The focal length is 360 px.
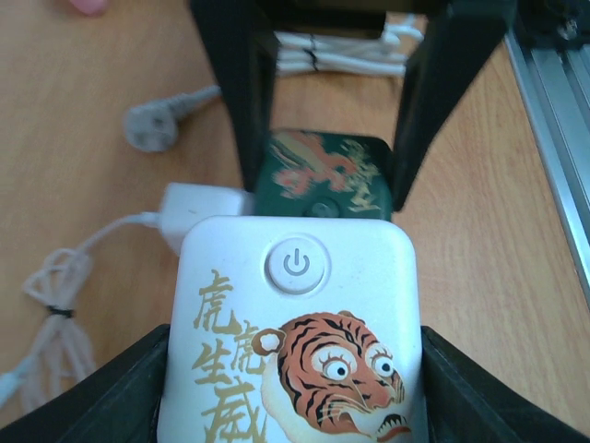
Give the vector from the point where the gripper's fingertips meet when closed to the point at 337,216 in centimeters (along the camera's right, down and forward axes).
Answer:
(1.7, -3.5, 4.4)

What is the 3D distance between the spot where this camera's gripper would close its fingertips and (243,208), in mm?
79

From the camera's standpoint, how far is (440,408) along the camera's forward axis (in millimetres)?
78

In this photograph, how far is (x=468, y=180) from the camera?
25.3 cm

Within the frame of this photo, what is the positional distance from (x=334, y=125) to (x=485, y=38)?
169 millimetres

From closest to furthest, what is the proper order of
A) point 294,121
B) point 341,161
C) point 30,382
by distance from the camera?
1. point 341,161
2. point 30,382
3. point 294,121

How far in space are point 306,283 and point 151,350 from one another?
3.7 centimetres

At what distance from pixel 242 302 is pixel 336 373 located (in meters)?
0.025

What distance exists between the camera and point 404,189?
5.75 inches

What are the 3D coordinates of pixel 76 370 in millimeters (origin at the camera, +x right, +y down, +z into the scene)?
(-117, 82, 194)

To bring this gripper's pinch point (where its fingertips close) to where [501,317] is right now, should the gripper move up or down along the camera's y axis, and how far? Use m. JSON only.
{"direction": "down", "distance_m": 0.024}

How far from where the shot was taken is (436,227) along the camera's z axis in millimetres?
236

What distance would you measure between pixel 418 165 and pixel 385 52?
0.197 meters

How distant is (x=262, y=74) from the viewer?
0.462ft

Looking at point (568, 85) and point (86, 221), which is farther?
point (568, 85)

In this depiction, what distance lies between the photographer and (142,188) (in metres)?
0.249

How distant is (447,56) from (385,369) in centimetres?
9.7

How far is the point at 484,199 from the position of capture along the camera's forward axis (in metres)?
0.246

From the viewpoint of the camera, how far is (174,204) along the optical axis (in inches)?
6.36

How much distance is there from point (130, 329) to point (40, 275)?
70 millimetres

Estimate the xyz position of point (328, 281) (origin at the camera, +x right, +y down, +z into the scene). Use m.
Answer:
(0.008, 0.014, 0.082)

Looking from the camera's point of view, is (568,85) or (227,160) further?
(568,85)

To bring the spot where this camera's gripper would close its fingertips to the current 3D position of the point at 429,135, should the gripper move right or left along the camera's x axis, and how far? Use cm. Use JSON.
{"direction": "right", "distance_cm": 5.0}

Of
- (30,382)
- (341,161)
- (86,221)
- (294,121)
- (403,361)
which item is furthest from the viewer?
(294,121)

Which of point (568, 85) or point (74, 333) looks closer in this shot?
point (74, 333)

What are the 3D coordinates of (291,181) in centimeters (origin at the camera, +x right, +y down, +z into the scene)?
(0.0, -1.5, 14.7)

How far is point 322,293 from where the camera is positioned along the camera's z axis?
0.264 ft
